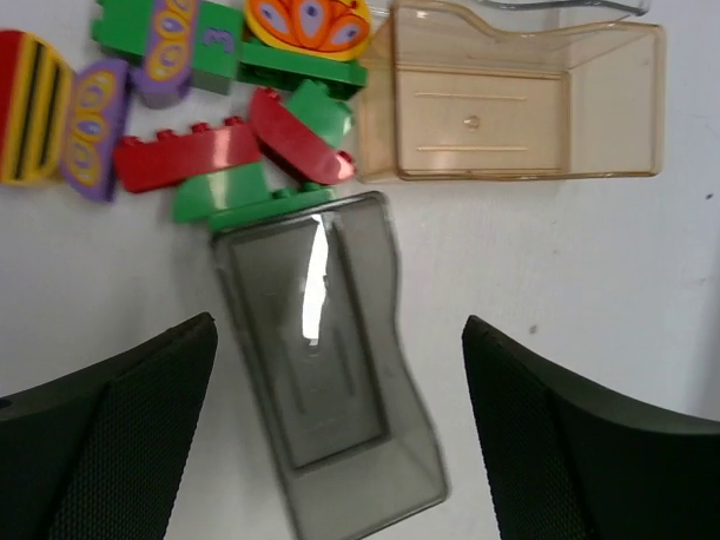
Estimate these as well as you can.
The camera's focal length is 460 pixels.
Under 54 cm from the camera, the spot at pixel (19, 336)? yes
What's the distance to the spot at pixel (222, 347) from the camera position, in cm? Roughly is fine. It's 26 cm away.
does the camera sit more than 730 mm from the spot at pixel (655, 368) no
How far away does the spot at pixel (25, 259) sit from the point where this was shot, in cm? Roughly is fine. 22 cm or so.
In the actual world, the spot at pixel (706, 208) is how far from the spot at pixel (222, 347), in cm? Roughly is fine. It comes to 38 cm.
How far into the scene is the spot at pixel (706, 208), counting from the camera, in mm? That's 361 mm.
